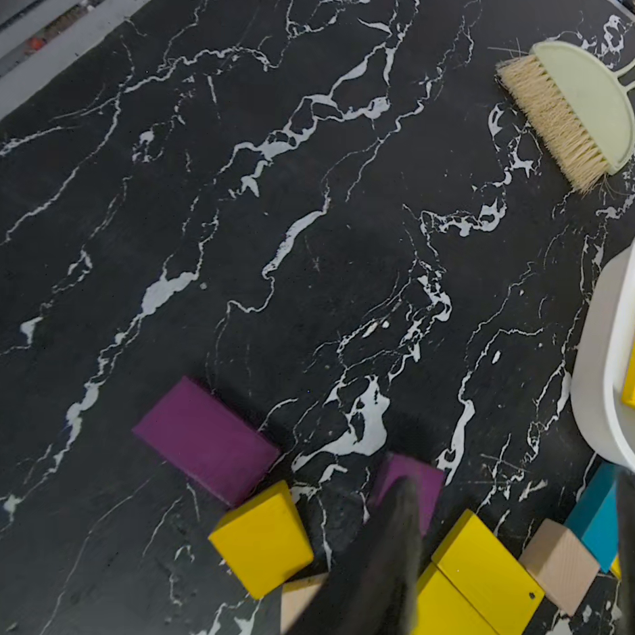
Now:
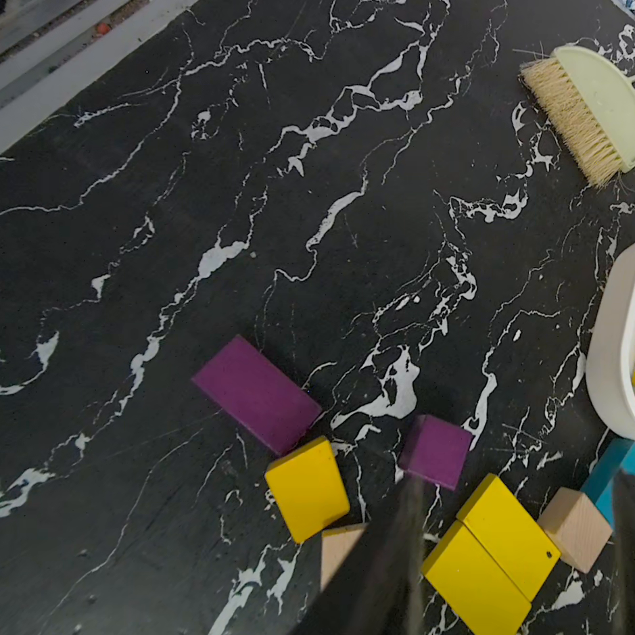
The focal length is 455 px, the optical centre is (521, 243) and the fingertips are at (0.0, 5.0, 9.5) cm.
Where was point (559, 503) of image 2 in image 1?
[543, 538]
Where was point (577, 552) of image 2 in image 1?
[564, 590]
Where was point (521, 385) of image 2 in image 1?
[501, 411]
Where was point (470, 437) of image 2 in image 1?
[445, 472]
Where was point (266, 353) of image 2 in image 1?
[218, 393]
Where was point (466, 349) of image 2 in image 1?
[440, 375]
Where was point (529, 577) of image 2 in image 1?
[510, 623]
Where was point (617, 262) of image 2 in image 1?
[604, 272]
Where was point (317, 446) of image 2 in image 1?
[276, 494]
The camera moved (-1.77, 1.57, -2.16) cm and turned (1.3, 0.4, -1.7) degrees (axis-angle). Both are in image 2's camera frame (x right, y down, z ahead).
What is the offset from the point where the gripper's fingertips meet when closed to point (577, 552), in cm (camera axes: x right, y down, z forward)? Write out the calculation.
Match in image 1: (564, 590)
Lens distortion: small
Corrected for the turn = (564, 590) rotated by (-1.3, -0.4, 1.7) degrees = (551, 608)
Disparity in y = 608 - 552 = 56 px
Pixels from centre = 608 - 243 = 365 px
Depth = (focal length * move down - pixels from centre * move ahead) / disparity = (455 * 1.57 - 365 * (-2.16)) / 56 = (714.35 - (-788.4)) / 56 = 1502.75 / 56 = 26.8 cm
Right of the camera: about 3.4 cm
Down from the camera: about 17.1 cm
From the fingertips = (right, down, depth) - fingertips = (3.4, 17.1, 26.8) - (0.0, 5.0, 9.5) = (3.4, 12.1, 17.3) cm
If I closed now, would that point be between the fingertips? no
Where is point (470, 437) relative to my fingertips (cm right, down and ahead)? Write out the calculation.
Match in image 1: (445, 472)
Lens distortion: small
Corrected for the turn = (445, 472) rotated by (-1.3, -0.4, 1.7) degrees = (434, 483)
Disparity in y = 483 - 437 = 46 px
Pixels from centre = 483 - 243 = 240 px
Depth = (focal length * move down - pixels from centre * move ahead) / disparity = (455 * 1.57 - 240 * (-2.16)) / 46 = (714.35 - (-518.4)) / 46 = 1232.75 / 46 = 26.8 cm
Right of the camera: about -3.0 cm
Down from the camera: about 10.7 cm
From the fingertips = (right, down, depth) - fingertips = (-3.0, 10.7, 26.8) - (0.0, 5.0, 9.5) = (-3.0, 5.7, 17.3) cm
If I closed now, would that point be between the fingertips? no
